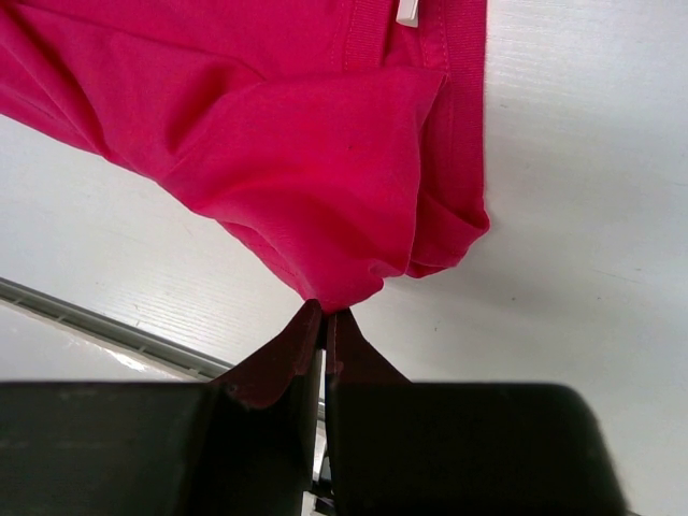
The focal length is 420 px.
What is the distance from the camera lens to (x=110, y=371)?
1.310ft

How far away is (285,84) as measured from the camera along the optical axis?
20.1 centimetres

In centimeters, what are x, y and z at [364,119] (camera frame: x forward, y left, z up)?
(19.5, -1.0, 6.7)

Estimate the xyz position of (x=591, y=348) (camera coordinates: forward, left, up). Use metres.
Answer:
(0.230, -0.136, -0.046)

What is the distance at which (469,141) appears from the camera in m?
0.193

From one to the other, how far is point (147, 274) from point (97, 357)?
5.50 inches

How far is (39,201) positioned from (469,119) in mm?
318

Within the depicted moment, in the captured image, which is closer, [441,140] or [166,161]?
[441,140]

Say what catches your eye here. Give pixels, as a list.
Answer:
- small white neck label (407, 12)

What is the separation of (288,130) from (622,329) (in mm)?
200

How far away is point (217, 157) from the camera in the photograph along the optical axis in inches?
8.68

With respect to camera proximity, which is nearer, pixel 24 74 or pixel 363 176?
pixel 363 176

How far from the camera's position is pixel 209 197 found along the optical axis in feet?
0.757

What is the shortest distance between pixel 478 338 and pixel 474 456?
232 mm

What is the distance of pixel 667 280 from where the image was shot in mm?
199

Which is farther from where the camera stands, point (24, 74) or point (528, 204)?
point (24, 74)

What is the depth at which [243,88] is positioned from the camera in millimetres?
208

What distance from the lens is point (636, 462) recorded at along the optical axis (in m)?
0.258
